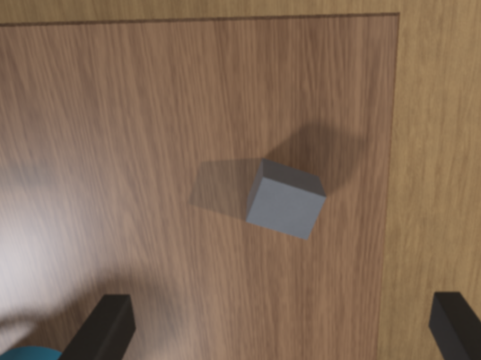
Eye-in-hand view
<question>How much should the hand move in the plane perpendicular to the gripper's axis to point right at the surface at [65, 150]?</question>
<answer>left 12.9 centimeters, up 0.4 centimeters</answer>
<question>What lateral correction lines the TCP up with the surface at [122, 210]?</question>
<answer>left 10.2 centimeters</answer>
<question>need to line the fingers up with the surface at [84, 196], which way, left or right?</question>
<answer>left</answer>
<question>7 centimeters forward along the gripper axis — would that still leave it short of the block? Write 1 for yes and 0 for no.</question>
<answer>1</answer>
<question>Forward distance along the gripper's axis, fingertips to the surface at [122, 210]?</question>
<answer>13.2 centimeters</answer>
